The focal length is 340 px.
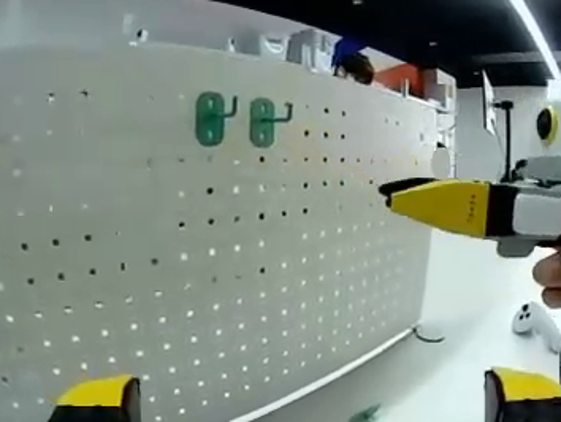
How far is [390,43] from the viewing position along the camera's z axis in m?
3.79

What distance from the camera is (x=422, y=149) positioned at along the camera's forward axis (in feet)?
1.49

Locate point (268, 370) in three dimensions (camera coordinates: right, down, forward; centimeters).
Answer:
(-1.6, 17.3, 33.6)

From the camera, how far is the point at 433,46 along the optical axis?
151.77 inches

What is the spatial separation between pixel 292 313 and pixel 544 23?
14.799 ft

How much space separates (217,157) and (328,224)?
147 mm

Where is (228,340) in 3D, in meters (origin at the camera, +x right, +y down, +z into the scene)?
(-0.051, 0.123, 0.302)

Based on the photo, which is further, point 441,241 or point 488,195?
point 441,241

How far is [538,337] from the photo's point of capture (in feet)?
1.40

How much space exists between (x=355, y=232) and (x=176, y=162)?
0.746 feet

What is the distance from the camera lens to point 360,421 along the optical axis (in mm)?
314

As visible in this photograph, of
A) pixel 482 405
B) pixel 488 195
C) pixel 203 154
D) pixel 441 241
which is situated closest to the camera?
pixel 488 195

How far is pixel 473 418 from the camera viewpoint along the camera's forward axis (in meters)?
0.29

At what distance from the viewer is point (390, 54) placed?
398.7 cm

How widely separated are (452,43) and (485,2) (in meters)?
1.09

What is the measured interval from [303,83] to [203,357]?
11.00 inches

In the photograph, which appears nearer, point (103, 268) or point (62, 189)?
point (62, 189)

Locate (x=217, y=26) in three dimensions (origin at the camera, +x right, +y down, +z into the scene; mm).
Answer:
(-582, -1628, 2615)

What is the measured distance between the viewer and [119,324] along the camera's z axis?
0.781ft

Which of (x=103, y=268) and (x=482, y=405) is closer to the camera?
(x=103, y=268)

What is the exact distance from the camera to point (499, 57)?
147.44 inches

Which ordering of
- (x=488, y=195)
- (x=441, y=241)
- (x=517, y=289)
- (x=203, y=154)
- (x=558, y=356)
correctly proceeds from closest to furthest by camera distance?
(x=488, y=195) < (x=203, y=154) < (x=558, y=356) < (x=517, y=289) < (x=441, y=241)

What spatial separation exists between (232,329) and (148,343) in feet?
0.27
